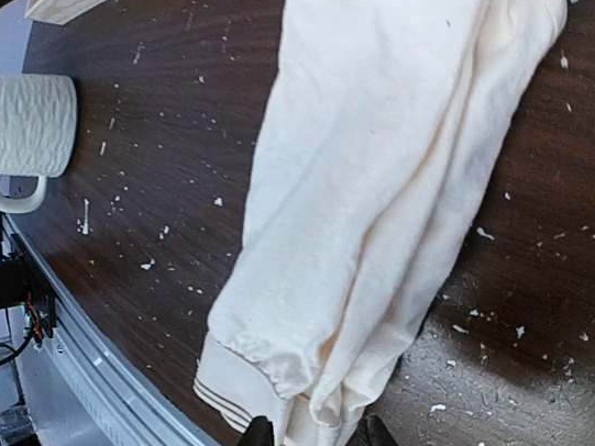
- pixel (217,100)-pixel (484,369) closer to camera: pixel (484,369)
- pixel (565,121) depth: 0.098m
- distance between pixel (484,369) and pixel (26,409): 0.925m
- pixel (26,409) depth beyond pixel (293,258): 0.493m
- shallower of pixel (535,7) and pixel (140,438): pixel (535,7)
- d(pixel (293,258), pixel (535,7)): 0.117m
- Euclidean pixel (140,438)–pixel (565,121): 0.366m
